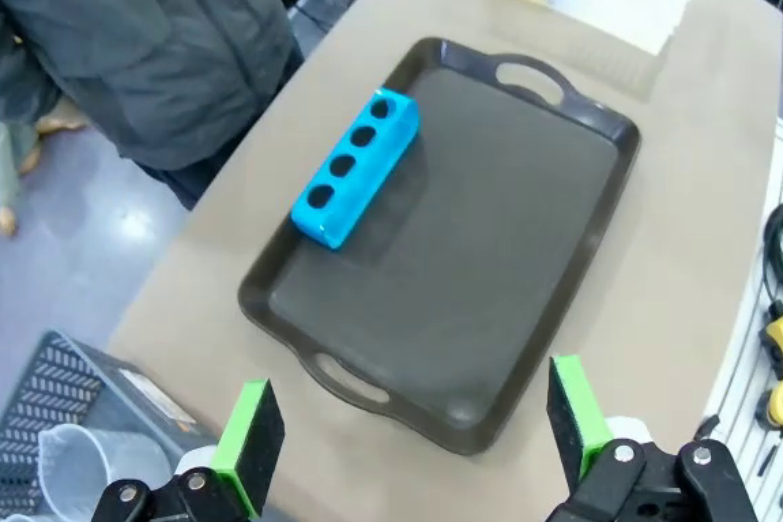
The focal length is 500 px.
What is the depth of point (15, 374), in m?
1.561
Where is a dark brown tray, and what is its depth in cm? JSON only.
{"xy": [440, 303], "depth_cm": 47.3}
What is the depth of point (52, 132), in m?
1.970
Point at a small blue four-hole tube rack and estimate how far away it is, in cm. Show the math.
Pixel: (346, 181)
Edge pixels: (309, 236), (404, 95)
Size in pixels = √((404 − 309)² + (236 − 95)²) = 170 px
Actual size ≈ 17.5 cm
Depth = focal length × actual size / size in pixels = 500 × 17.5 / 170 = 51.5 cm
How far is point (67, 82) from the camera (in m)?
0.533
